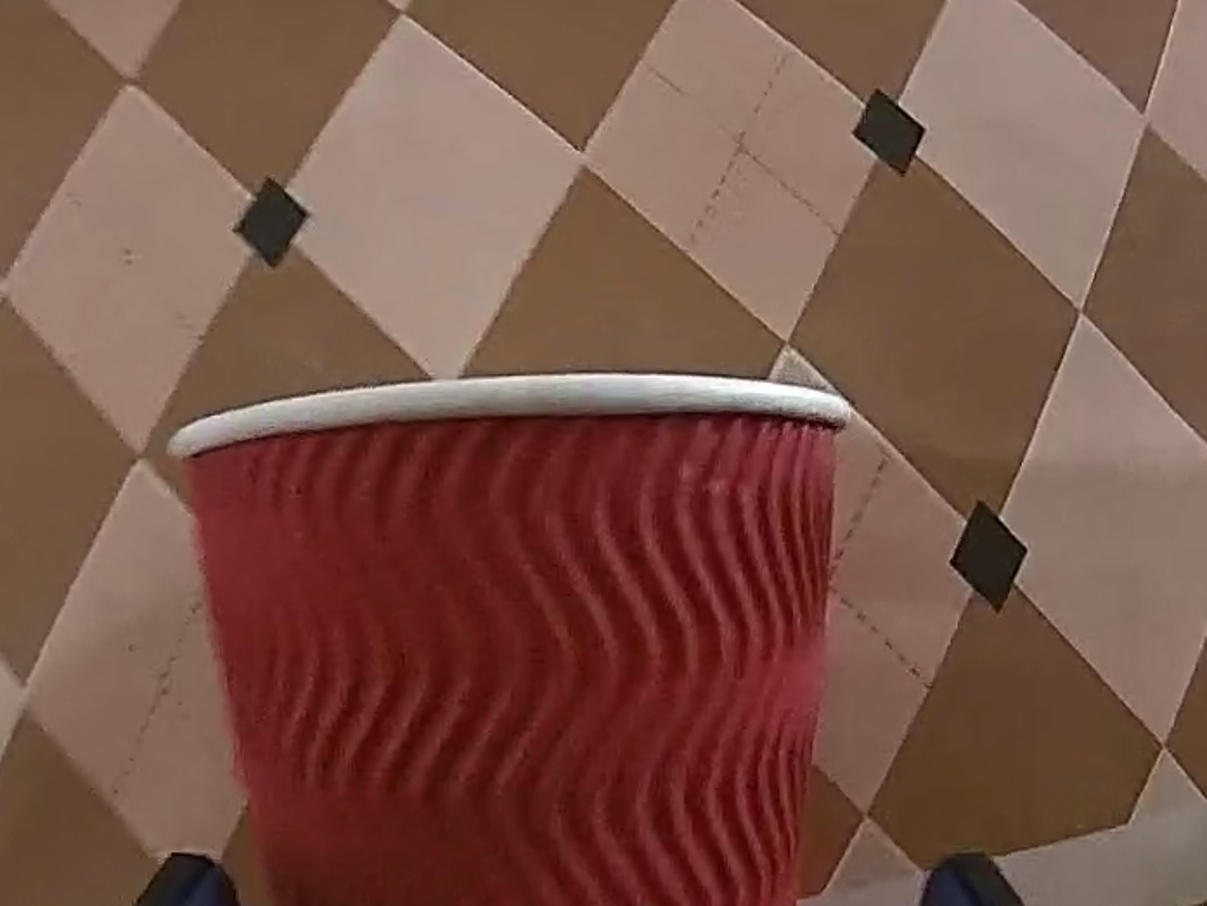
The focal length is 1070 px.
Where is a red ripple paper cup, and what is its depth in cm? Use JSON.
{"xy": [523, 626], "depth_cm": 9.7}
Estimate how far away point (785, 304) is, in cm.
18.7
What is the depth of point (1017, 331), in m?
0.185
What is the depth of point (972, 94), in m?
0.189
